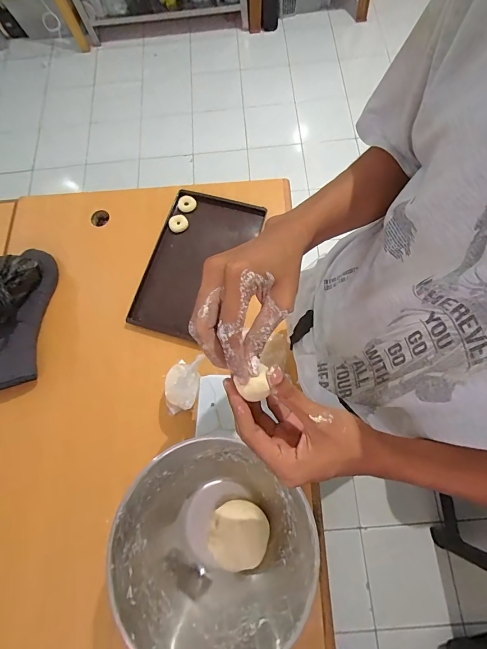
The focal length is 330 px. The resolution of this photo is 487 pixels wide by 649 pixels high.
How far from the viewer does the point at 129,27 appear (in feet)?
5.828

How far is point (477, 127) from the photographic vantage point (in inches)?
7.58

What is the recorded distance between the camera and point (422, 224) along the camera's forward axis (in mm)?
260

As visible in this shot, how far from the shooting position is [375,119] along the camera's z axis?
14.25 inches

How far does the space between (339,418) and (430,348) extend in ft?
0.326

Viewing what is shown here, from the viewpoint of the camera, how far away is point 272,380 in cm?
29.2

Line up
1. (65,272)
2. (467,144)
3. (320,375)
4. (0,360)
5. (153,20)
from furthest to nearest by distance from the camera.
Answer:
(153,20), (65,272), (0,360), (320,375), (467,144)

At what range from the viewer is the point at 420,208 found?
0.842 feet

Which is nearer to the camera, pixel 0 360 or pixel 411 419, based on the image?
pixel 411 419

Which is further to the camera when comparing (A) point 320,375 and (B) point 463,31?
(A) point 320,375

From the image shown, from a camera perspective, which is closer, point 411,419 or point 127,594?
point 411,419

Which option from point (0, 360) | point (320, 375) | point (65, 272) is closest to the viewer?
point (320, 375)

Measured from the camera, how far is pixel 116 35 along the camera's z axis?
1.774 meters

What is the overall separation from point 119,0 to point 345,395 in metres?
2.380

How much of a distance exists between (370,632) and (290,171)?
218.5cm

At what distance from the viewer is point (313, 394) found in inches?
20.64

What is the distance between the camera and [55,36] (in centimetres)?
175.1

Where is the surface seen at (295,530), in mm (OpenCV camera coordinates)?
(77, 289, 508)

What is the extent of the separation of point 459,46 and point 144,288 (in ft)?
2.311

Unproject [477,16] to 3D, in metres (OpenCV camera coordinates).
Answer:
(0.152, -0.200, 0.190)

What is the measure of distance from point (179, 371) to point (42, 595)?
526mm

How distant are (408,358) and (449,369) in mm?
53

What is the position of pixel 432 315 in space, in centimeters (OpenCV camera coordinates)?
(16.1, -1.0, 27.6)
